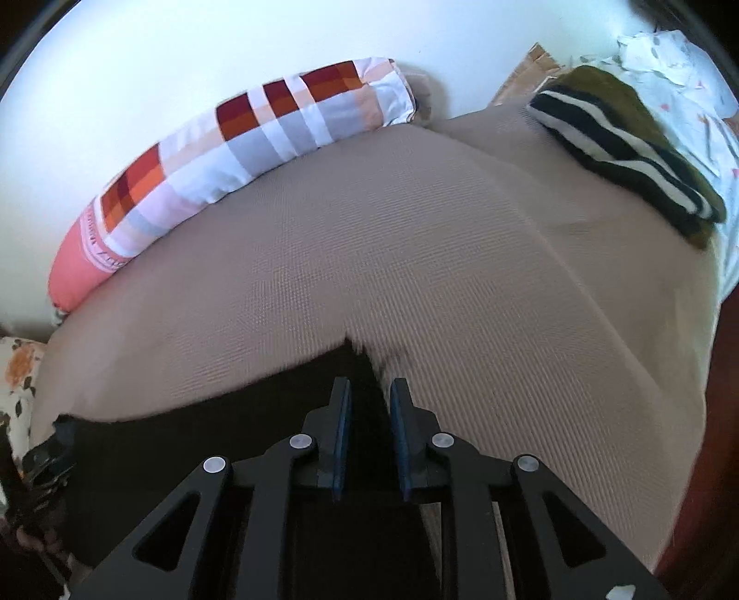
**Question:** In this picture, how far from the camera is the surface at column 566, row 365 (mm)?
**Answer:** Roughly 141mm.

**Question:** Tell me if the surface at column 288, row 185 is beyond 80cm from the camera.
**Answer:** No

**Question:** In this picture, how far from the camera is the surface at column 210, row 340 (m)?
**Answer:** I'd estimate 0.23m.

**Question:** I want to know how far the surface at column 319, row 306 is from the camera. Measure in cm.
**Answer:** Approximately 21cm.

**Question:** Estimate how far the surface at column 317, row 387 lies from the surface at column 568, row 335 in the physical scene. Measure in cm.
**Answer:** It's about 17cm.

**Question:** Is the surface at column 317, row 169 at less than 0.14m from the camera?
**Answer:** No

